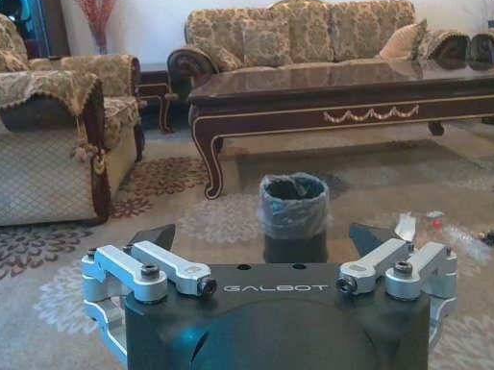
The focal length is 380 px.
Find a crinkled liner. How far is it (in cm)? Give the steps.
Position in the image: (285, 218)
Edge pixels: (261, 206), (328, 206)
Span in the image = 328 - 261 = 67 px
Real span ≈ 21.3 cm
Depth = focal length · real span / span in the image = 380 · 21.3 / 67 = 120.8 cm
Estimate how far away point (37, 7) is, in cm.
310.2
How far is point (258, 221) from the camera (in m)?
1.610
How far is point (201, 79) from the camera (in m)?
2.532
